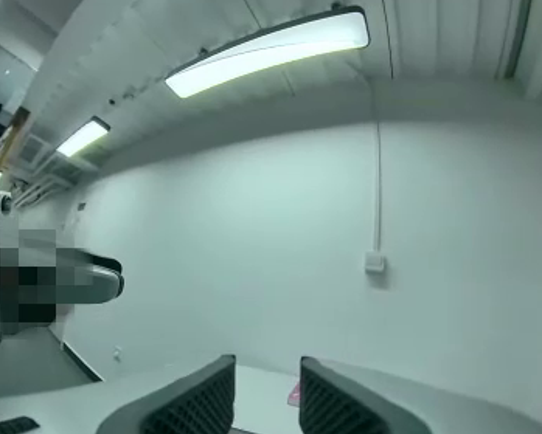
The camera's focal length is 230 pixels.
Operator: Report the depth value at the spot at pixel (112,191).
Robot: About 2335mm.
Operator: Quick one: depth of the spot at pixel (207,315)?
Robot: About 1234mm.
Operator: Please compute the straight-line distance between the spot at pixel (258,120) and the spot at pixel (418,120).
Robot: About 1052mm.
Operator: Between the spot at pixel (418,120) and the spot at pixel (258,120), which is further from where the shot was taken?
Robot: The spot at pixel (258,120).
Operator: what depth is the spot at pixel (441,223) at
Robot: About 924mm.
